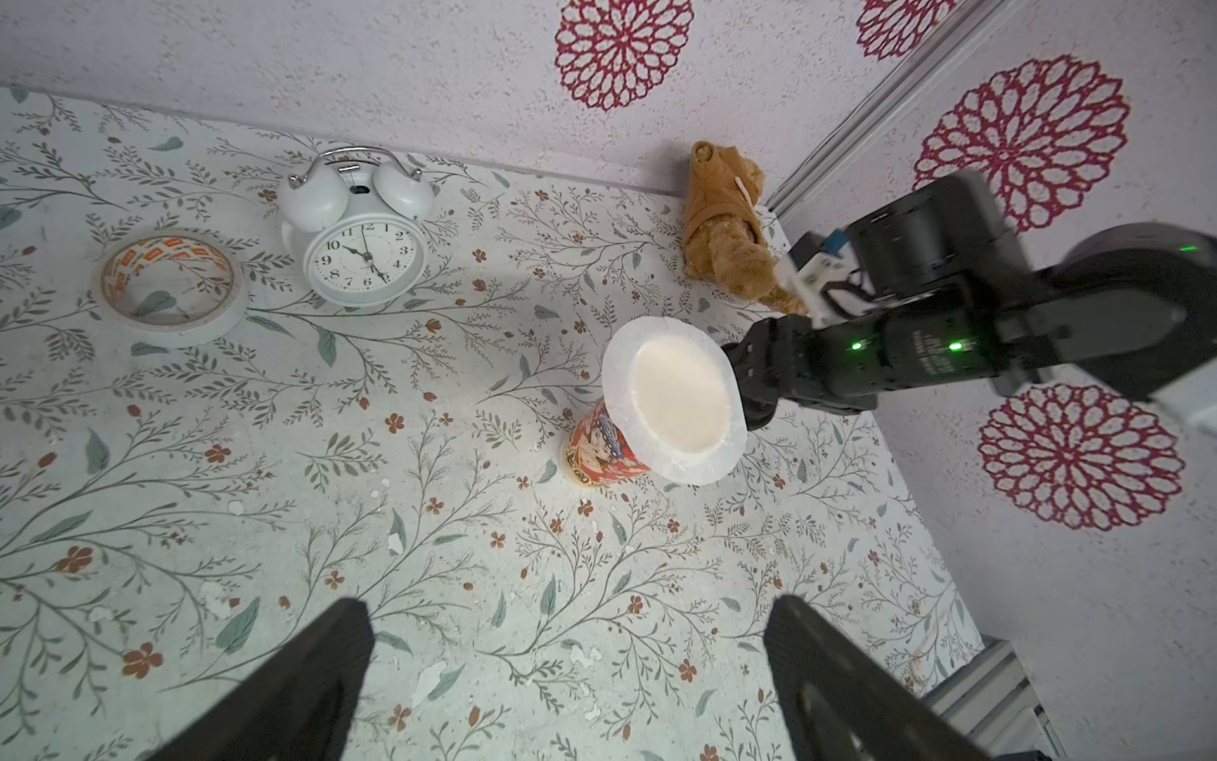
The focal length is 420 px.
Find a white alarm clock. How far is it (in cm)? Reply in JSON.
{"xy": [352, 207], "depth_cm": 31.9}
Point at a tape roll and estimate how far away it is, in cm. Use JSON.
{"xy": [171, 289], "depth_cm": 35.3}
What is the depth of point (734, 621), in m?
0.43
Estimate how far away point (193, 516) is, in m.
0.30
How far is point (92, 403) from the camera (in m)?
0.31
